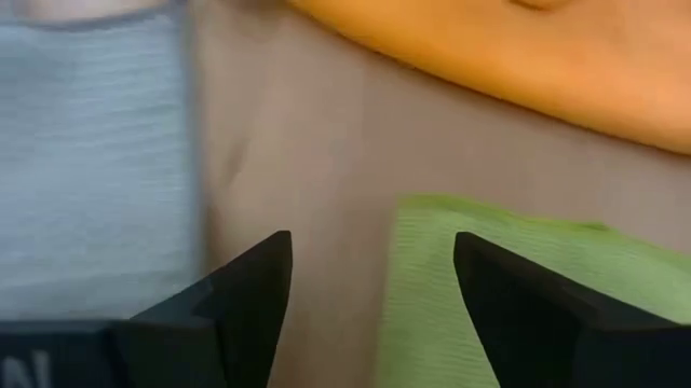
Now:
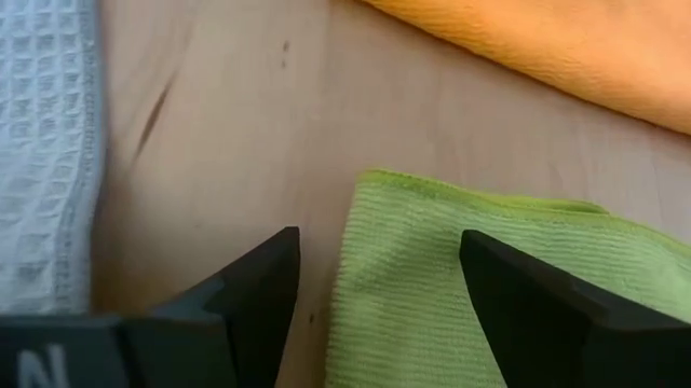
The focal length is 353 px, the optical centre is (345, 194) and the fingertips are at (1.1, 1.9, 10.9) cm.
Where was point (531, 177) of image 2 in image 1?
[552, 204]
